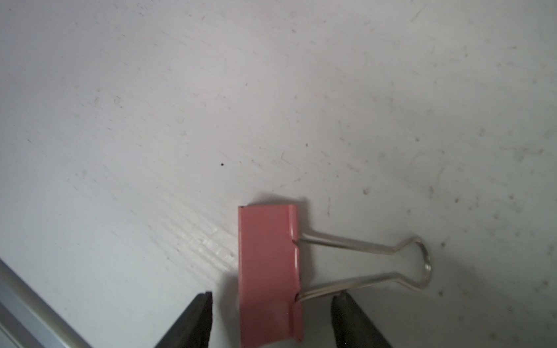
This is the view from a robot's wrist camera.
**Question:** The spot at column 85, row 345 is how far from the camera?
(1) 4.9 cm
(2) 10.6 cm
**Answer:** 2

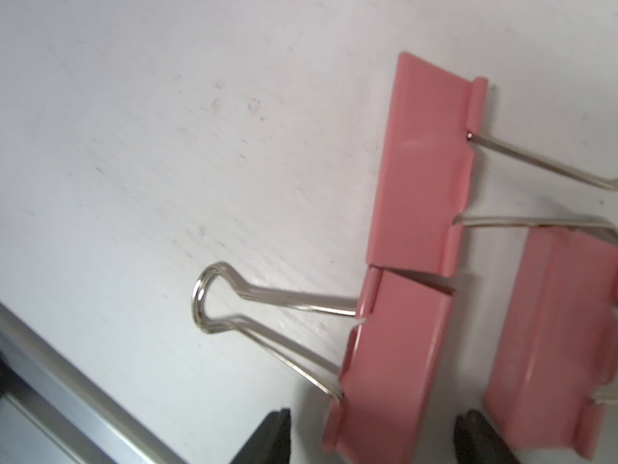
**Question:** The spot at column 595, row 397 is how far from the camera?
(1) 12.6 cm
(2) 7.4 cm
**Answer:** 2

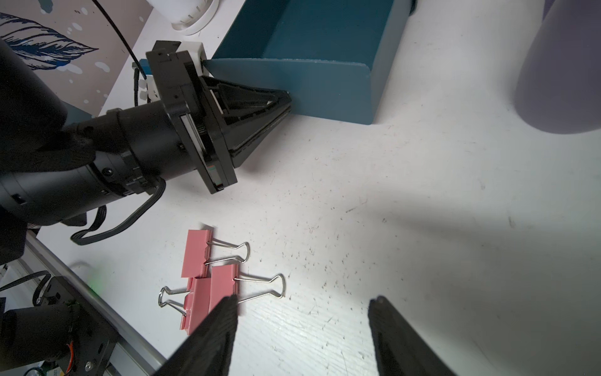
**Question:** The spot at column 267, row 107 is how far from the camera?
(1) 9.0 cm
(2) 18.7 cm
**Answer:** 2

